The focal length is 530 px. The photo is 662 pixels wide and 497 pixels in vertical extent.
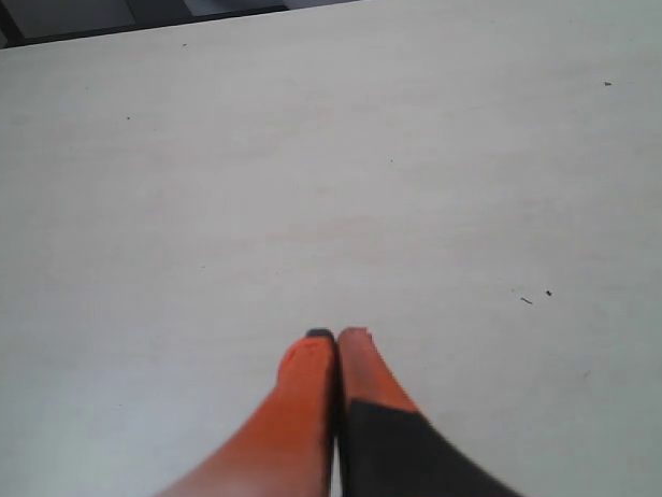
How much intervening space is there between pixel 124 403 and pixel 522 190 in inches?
14.20

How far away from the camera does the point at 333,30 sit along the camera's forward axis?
60.7cm

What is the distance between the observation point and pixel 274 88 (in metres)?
0.57

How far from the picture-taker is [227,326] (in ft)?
1.38

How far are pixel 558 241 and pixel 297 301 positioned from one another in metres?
0.21

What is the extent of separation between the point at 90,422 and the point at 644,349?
0.39 m

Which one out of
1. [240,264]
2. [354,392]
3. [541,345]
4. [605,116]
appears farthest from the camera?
[605,116]

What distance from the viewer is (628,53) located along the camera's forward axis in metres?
0.53

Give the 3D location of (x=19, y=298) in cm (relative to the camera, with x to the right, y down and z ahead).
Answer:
(-26.6, 4.2, 46.0)

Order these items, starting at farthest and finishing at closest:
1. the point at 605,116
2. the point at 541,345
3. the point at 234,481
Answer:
1. the point at 605,116
2. the point at 541,345
3. the point at 234,481

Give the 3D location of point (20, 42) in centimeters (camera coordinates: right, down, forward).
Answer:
(-43.2, -28.7, 73.4)

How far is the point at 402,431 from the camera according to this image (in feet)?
0.26

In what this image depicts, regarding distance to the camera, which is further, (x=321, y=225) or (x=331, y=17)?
(x=331, y=17)

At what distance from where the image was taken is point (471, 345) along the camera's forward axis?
387mm

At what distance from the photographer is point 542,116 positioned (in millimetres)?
496

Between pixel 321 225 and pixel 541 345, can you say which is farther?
pixel 321 225

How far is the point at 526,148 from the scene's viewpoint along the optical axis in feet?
1.57

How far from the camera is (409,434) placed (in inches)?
3.05

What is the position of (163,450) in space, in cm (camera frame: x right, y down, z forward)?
(-11.6, 13.9, 37.6)

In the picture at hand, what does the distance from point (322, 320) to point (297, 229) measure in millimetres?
90

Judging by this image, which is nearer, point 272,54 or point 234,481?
point 234,481

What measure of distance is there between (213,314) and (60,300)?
13.6cm

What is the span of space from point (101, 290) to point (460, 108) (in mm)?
370
